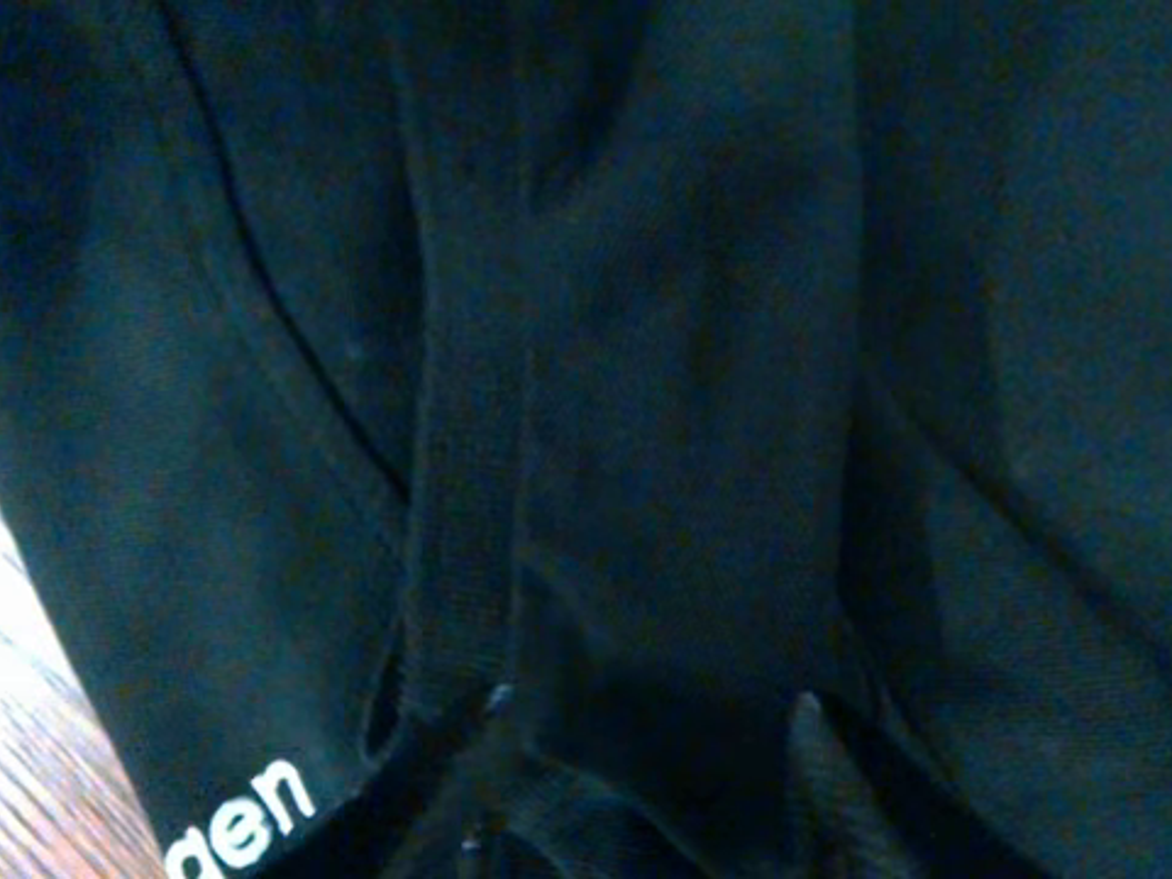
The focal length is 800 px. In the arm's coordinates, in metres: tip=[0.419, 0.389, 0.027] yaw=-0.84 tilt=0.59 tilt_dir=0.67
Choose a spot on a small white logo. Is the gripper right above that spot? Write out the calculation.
Small white logo: pixel (235, 833)
Spot straight below the gripper: (643, 699)
Offset right in the image ≈ -0.060 m
Offset up in the image ≈ -0.021 m
Image right, in the arm's axes = (cos(yaw), sin(yaw)) = (cos(-0.84), sin(-0.84)) = (0.667, -0.745)
Image up, in the arm's axes = (-sin(yaw), cos(yaw)) = (0.745, 0.667)
Move = offset right × image right + offset up × image up = -0.060 × (0.667, -0.745) + (-0.021) × (0.745, 0.667) = (-0.056, 0.031) m
New position = tip + move = (0.419, 0.389) + (-0.056, 0.031) = (0.363, 0.420) m
Distance to move = √((-0.056)² + 0.031²) = 0.064 m
Lined up (within 0.02 m)? 0.064 ≥ 0.02, so no
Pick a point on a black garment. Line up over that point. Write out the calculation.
Black garment: pixel (675, 365)
Spot straight below the gripper: (643, 699)
Offset right in the image ≈ 0.005 m
Offset up in the image ≈ 0.049 m
Image right, in the arm's axes = (cos(yaw), sin(yaw)) = (cos(-0.84), sin(-0.84)) = (0.667, -0.745)
Image up, in the arm's axes = (-sin(yaw), cos(yaw)) = (0.745, 0.667)
Move = offset right × image right + offset up × image up = 0.005 × (0.667, -0.745) + 0.049 × (0.745, 0.667) = (0.040, 0.029) m
New position = tip + move = (0.419, 0.389) + (0.040, 0.029) = (0.459, 0.418) m
Distance to move = √(0.040² + 0.029²) = 0.049 m
Already lined up (within 0.02 m)? 0.049 ≥ 0.02, so no
